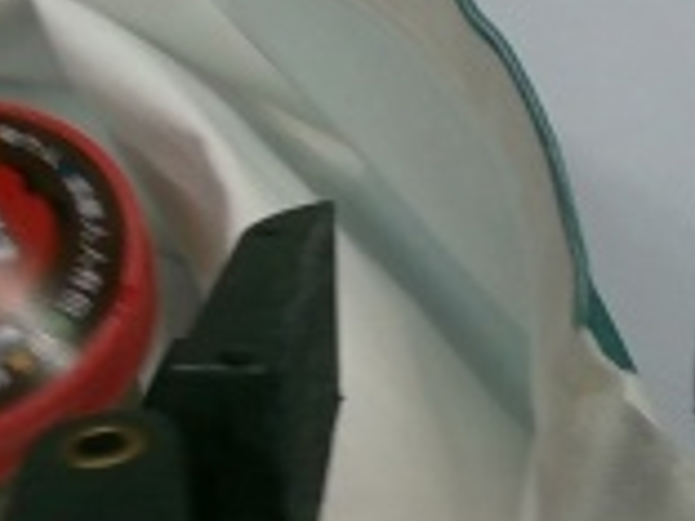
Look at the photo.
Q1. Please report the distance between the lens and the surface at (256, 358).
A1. 8 cm

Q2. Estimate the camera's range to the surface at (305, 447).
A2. 8 cm

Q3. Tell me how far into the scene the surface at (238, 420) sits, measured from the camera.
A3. 7 cm

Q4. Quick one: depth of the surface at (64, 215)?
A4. 16 cm

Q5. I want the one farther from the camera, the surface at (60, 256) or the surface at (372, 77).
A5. the surface at (372, 77)

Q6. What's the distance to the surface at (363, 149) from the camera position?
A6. 21 cm

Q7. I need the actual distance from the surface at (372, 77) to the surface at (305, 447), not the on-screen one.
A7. 12 cm

